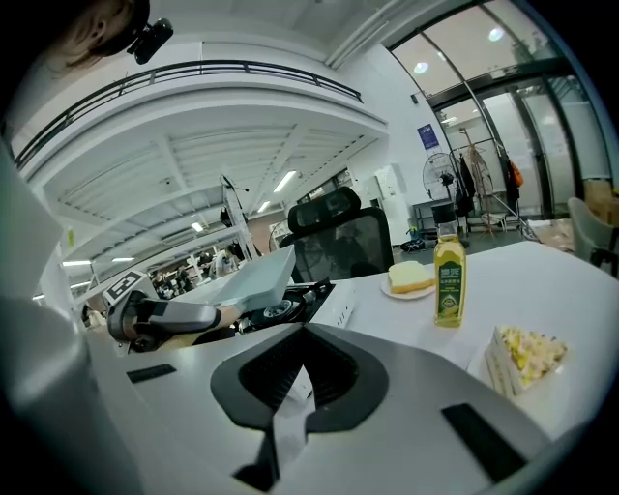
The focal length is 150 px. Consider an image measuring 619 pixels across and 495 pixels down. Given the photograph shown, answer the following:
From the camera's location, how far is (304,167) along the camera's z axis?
3.73 m

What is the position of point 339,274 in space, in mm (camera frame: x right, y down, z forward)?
(151, 101, 634)

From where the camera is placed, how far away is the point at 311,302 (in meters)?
0.30

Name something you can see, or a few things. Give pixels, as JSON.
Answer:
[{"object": "oil bottle", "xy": [446, 280]}]

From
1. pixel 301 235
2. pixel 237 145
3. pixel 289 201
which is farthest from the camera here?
pixel 289 201

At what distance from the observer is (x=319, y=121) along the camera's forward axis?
5.534ft

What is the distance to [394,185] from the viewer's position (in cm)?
250.7

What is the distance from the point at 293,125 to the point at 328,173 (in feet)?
7.62

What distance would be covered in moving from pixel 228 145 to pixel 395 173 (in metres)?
3.00

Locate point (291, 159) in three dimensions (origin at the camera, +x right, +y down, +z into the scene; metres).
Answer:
(-0.325, -2.127, 3.033)

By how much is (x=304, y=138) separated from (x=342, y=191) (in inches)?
102.33

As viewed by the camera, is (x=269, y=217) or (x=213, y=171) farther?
(x=269, y=217)

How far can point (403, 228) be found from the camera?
273.3 centimetres

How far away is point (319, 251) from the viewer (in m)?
0.68

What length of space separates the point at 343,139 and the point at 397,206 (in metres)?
1.92

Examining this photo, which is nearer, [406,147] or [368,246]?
[368,246]

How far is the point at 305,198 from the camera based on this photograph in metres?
4.63

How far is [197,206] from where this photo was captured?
133.7cm
